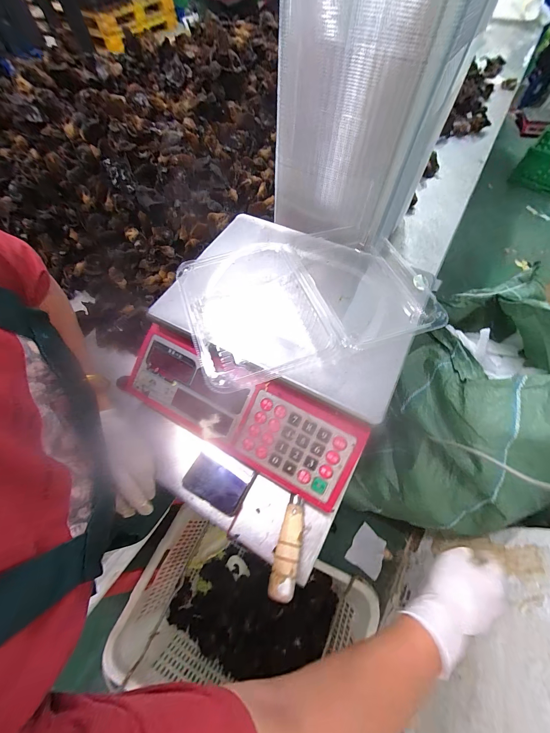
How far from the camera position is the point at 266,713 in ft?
0.681

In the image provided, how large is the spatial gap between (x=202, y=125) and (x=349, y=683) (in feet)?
2.628

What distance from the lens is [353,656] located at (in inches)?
9.81

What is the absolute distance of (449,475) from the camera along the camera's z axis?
24.14 inches

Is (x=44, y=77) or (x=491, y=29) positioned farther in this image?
(x=491, y=29)

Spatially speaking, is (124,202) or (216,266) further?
(124,202)

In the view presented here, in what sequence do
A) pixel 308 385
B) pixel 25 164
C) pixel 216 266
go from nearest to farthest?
1. pixel 308 385
2. pixel 216 266
3. pixel 25 164

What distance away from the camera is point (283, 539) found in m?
0.293

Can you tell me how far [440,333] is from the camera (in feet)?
2.324

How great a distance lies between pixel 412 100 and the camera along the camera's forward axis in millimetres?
271

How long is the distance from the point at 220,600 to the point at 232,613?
0.052 meters

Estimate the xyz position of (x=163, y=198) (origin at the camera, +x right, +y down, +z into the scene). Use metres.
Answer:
(-0.191, -0.287, 0.469)

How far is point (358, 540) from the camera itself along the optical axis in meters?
1.021

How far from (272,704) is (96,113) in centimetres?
79.2

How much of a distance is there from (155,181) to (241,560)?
1134mm

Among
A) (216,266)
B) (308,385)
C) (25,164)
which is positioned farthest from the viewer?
(25,164)

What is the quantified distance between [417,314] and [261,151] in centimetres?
45.5

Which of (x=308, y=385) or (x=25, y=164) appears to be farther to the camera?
(x=25, y=164)

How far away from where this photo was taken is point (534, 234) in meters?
1.739

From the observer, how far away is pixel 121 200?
467 millimetres

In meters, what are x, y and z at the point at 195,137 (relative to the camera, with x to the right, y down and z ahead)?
(-0.149, -0.428, 0.513)

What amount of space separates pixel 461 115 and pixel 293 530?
109.8 centimetres

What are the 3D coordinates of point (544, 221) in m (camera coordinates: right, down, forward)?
(1.754, -0.942, 1.788)
